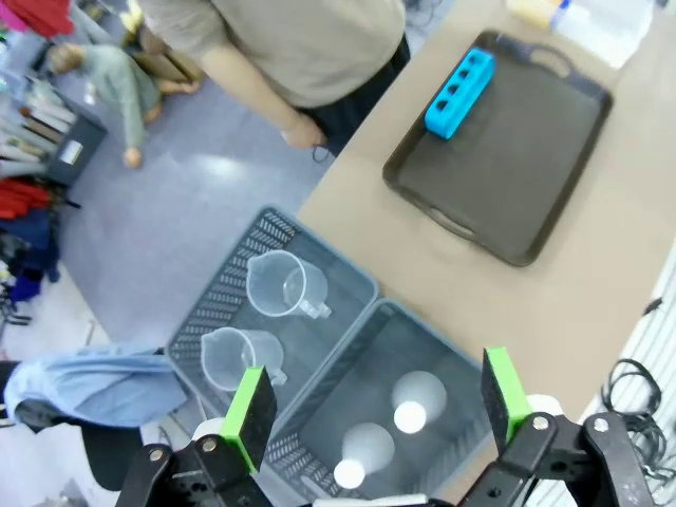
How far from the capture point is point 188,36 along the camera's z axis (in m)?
0.505

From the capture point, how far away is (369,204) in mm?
650

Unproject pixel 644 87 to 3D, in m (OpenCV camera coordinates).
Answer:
(0.602, -0.342, 0.529)

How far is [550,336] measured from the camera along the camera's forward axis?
0.531 m

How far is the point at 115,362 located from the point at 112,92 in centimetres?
151.9

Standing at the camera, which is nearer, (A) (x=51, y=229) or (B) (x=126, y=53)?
(B) (x=126, y=53)

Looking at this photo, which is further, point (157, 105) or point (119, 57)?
point (157, 105)

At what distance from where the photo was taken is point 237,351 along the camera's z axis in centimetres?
63.4

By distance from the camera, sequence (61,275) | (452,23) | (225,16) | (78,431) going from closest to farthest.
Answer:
(225,16), (452,23), (78,431), (61,275)

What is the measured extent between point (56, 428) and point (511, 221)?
2.989 meters

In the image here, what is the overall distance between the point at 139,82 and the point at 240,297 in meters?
1.975

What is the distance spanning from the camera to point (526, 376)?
532 mm

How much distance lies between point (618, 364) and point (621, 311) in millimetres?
173

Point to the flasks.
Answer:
[417, 394]

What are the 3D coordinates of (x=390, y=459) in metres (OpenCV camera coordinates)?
(0.078, 0.318, 0.549)

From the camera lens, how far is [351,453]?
490 mm

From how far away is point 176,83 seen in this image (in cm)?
200.9

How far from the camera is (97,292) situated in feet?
6.649
